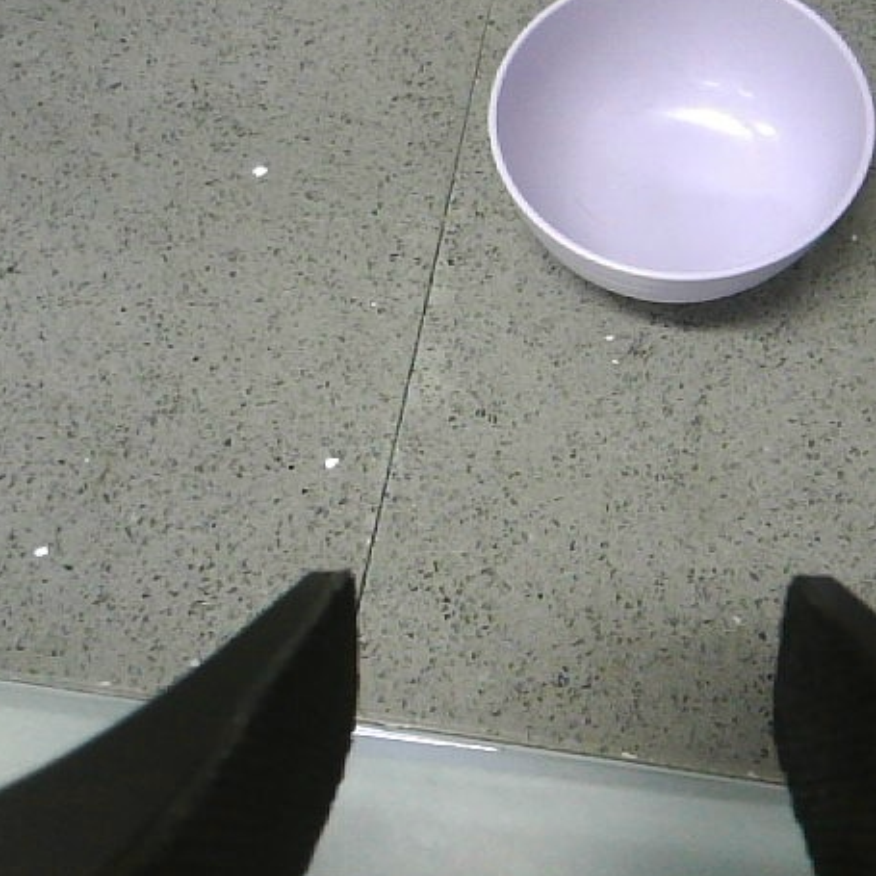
* **delta to the bowl (gripper frame):** right: 2 inches, up: 2 inches, forward: 12 inches
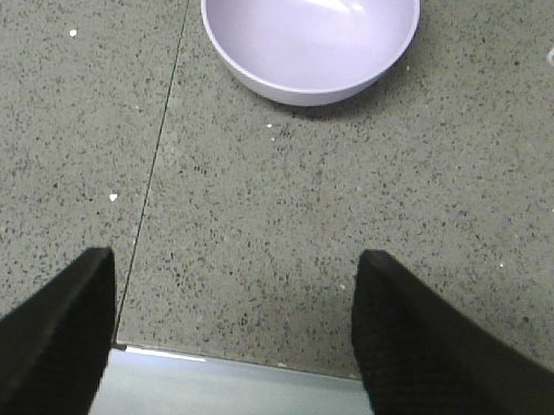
* **delta to the bowl (gripper frame):** right: 2 inches, up: 1 inch, forward: 12 inches
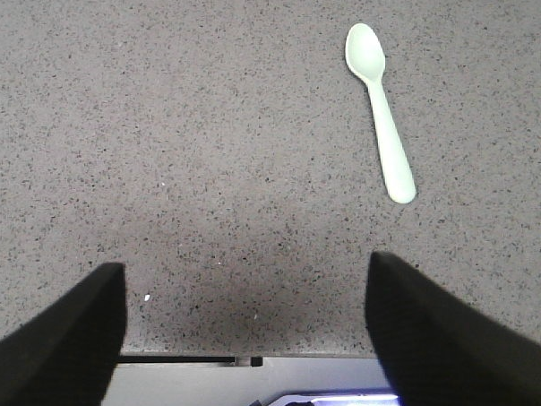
* **delta to the spoon (gripper frame):** right: 4 inches, up: 1 inch, forward: 11 inches
